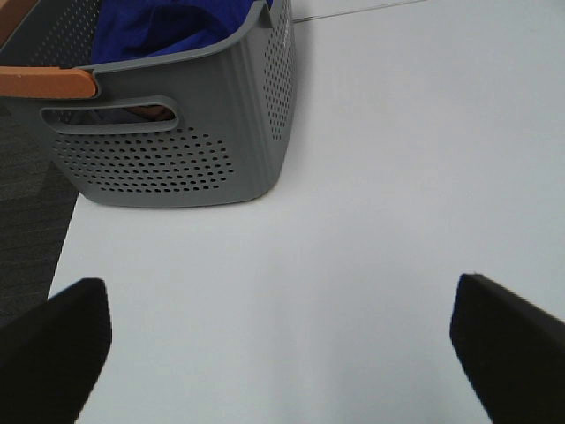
Was the camera aimed too far right to have the grey perforated basket at (x=177, y=159) centred?
Yes

Compared with the spot now at the image centre, does the orange strip at (x=44, y=84) slip out of the picture later or earlier when the camera turns right?
Earlier

